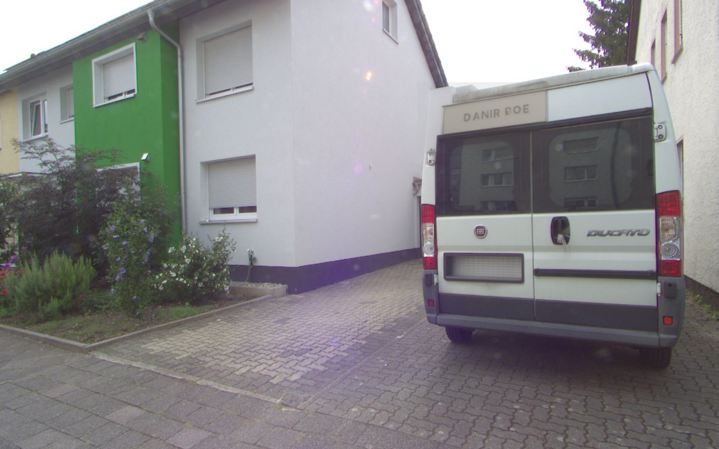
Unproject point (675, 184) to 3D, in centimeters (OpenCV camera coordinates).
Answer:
(228, -28, 309)

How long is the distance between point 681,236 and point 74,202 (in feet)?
30.2

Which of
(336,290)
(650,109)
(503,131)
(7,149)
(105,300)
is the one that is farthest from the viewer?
(7,149)

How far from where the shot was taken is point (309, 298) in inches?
298

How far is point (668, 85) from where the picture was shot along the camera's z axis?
3206 mm

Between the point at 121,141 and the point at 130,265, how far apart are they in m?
5.11

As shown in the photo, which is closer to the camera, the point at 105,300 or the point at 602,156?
the point at 602,156

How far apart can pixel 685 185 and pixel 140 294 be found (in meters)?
6.62

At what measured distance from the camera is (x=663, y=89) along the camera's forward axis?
318cm

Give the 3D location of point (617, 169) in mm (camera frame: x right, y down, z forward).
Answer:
(1941, -396, 3219)

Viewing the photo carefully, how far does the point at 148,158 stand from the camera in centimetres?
928

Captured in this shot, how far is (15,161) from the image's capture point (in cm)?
1350

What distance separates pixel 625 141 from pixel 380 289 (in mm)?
5747

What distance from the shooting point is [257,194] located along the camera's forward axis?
846 centimetres

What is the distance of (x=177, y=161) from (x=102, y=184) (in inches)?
63.7

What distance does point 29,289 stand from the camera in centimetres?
599

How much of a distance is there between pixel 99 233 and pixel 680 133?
9341 millimetres

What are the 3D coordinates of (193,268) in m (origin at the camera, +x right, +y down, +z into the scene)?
(-2.95, 0.76, 7.19)

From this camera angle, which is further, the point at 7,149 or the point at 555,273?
the point at 7,149

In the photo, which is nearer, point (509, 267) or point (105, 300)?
point (509, 267)

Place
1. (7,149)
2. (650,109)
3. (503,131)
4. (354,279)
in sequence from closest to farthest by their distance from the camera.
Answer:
(650,109)
(503,131)
(354,279)
(7,149)

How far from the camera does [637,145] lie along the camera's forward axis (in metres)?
3.21

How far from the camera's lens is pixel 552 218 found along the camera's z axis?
11.4ft
